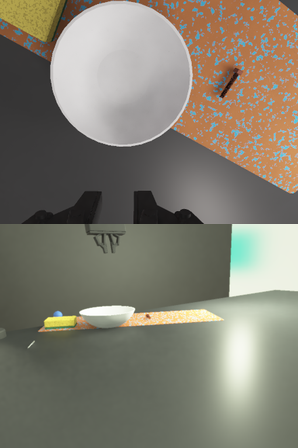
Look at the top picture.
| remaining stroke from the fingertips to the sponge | 172 mm. |
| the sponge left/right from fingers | 124 mm to the left. |
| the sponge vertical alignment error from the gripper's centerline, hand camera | 151 mm up. |
